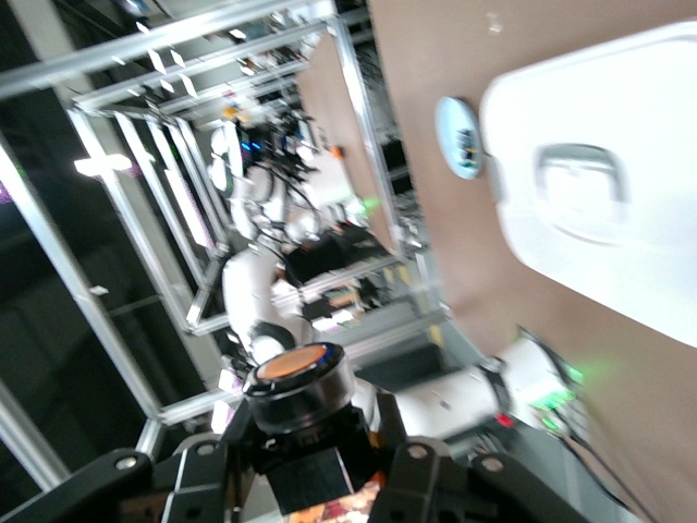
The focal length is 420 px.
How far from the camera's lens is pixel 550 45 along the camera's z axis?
58.4 centimetres

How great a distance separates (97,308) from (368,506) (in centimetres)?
156.4

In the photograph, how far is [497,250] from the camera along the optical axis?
0.989m

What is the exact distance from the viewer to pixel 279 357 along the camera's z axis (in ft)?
0.498

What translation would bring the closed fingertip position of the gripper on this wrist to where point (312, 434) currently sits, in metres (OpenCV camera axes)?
(-0.001, -0.007, -0.035)

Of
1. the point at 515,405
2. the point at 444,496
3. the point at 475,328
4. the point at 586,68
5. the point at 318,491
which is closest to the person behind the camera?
the point at 444,496

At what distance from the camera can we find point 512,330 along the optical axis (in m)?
1.067

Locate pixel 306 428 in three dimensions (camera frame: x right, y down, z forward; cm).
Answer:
(-1.4, 5.0, 12.8)

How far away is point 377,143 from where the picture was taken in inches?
80.40

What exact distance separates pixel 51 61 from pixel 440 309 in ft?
4.876

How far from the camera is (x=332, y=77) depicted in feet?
7.397

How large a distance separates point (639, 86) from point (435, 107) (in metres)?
0.808

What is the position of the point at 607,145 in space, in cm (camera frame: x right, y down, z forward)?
(20.7, -9.6, 33.9)

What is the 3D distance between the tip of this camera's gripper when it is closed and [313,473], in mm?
36

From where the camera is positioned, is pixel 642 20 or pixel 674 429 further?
pixel 674 429

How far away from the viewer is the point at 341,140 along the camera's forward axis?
269.5cm

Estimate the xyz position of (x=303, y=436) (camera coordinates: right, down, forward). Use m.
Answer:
(-0.015, 0.053, 0.129)

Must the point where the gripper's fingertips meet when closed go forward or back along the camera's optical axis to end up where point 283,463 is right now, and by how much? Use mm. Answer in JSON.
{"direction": "back", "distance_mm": 35}

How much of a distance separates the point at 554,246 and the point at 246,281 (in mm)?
468

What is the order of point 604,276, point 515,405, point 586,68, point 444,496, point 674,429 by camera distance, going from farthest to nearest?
point 515,405
point 674,429
point 604,276
point 586,68
point 444,496

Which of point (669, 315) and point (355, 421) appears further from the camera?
point (669, 315)

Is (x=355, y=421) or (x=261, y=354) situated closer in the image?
(x=355, y=421)

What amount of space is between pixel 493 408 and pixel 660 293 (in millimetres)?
648

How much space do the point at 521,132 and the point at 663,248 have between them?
198 mm

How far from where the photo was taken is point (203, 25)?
1195 millimetres

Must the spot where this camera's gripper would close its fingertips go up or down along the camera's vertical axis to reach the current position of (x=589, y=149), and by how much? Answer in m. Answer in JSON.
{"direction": "up", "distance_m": 0.158}

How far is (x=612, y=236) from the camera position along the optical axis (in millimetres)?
369
